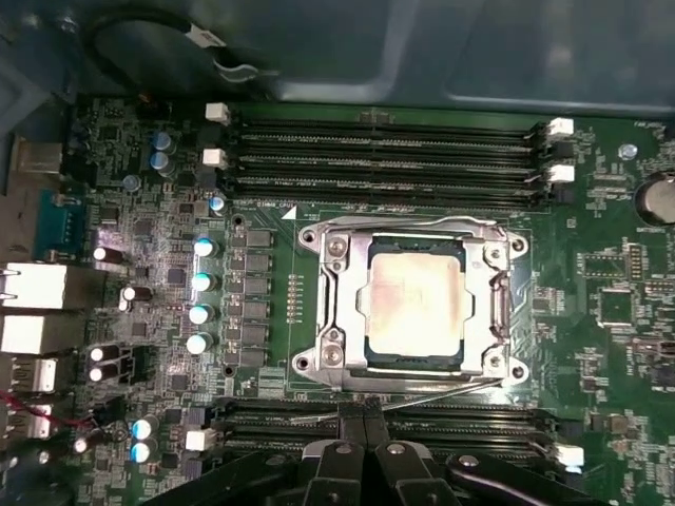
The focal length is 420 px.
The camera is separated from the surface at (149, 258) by 7 inches.
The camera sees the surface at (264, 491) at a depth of 4 inches.
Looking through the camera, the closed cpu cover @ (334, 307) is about 7 inches away.
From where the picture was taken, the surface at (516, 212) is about 7 inches away.
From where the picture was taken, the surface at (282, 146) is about 7 inches away.
